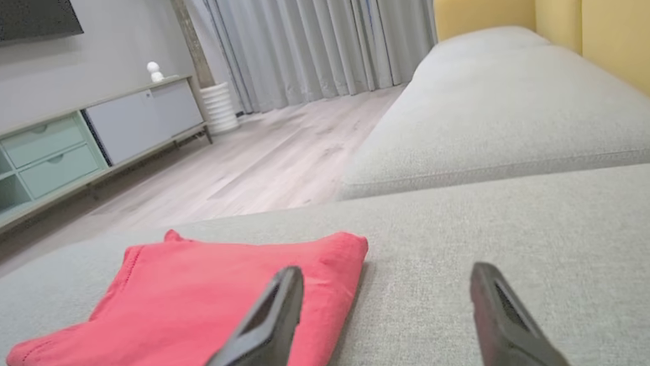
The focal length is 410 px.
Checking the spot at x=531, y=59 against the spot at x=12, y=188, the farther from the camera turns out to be the spot at x=12, y=188.
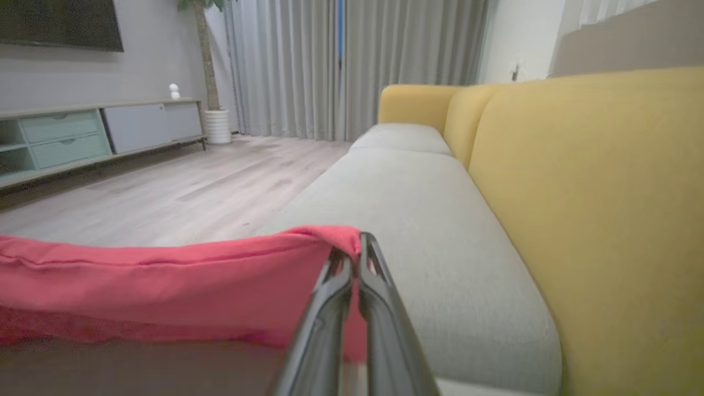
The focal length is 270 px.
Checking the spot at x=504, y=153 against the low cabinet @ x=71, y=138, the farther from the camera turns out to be the low cabinet @ x=71, y=138.
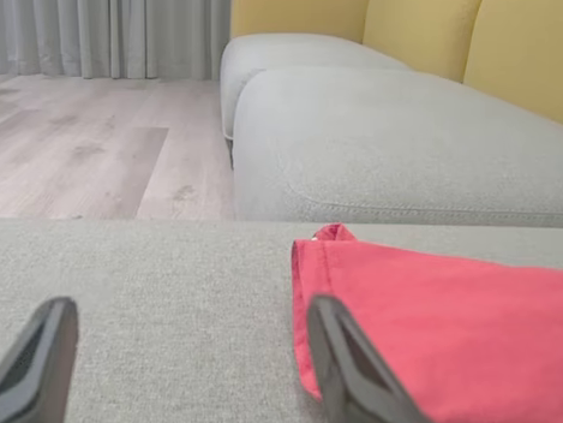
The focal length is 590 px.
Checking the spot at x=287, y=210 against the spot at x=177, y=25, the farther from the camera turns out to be the spot at x=177, y=25.
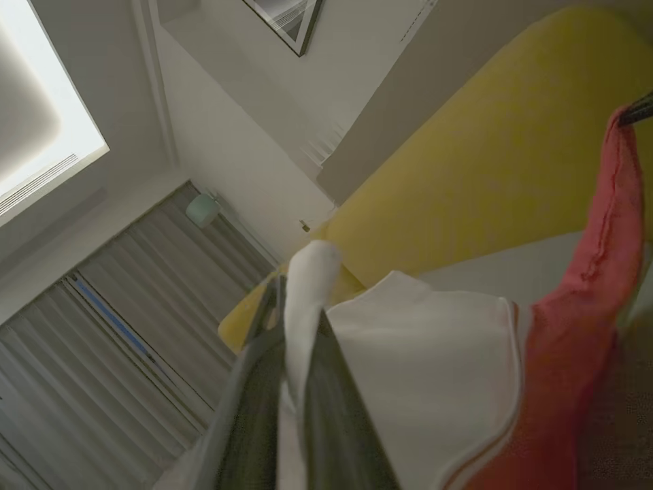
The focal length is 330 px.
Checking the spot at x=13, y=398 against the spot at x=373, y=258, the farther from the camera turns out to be the spot at x=13, y=398.
